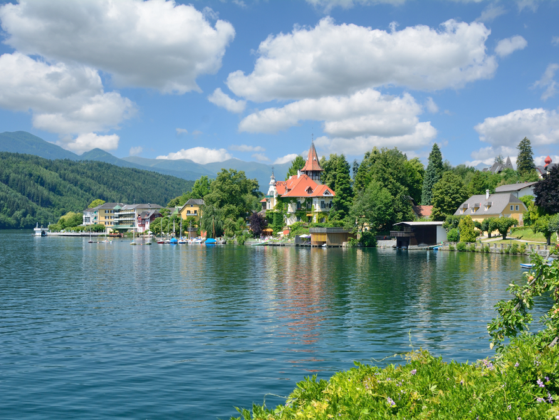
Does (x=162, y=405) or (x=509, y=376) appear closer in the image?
(x=509, y=376)

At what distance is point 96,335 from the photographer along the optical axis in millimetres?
22486

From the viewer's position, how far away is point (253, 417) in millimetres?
8001

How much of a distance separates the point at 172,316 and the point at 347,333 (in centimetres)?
1049

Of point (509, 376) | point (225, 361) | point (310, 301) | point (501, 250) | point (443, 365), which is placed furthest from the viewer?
point (501, 250)

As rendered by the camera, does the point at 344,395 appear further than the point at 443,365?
No

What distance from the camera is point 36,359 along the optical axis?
60.9 feet

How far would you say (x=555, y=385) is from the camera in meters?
7.84

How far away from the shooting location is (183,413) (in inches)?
522

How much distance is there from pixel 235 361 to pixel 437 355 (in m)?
7.64

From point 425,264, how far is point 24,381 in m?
51.0

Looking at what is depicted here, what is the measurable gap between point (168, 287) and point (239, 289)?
6371 millimetres

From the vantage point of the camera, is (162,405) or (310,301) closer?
(162,405)

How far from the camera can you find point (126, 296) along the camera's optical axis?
35.5 metres

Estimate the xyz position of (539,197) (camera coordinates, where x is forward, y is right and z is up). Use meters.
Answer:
(78.39, 42.87, 2.04)

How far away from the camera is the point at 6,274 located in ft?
164

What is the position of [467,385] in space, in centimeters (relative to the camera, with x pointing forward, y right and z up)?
(791, 312, -292)

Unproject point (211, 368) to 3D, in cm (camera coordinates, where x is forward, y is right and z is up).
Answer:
(1723, -245, -573)

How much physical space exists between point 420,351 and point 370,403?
264 cm

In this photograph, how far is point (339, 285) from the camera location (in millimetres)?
39884

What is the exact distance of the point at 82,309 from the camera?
96.3 feet

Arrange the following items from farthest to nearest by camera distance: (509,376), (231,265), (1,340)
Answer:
(231,265) → (1,340) → (509,376)

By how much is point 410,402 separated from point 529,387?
189cm
